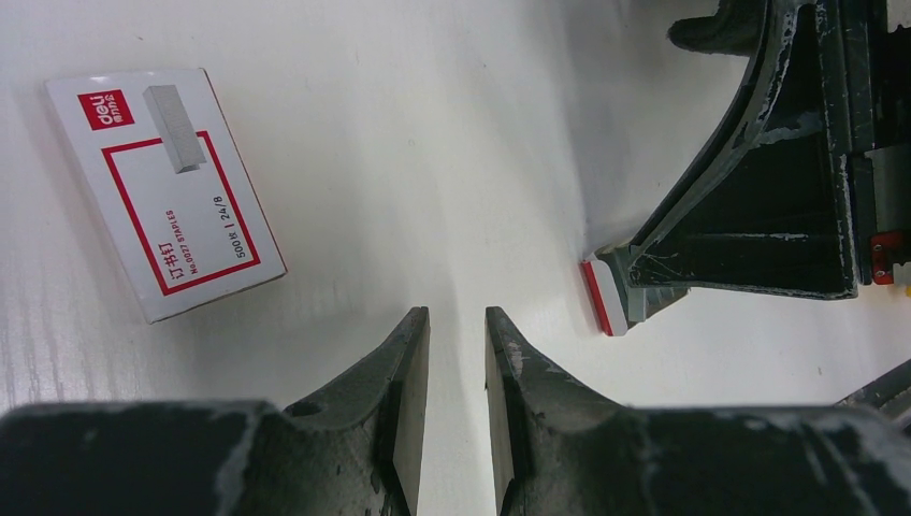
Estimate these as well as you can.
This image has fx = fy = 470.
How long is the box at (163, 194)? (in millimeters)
approx. 68 mm
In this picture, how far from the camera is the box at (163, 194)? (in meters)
approx. 0.129 m
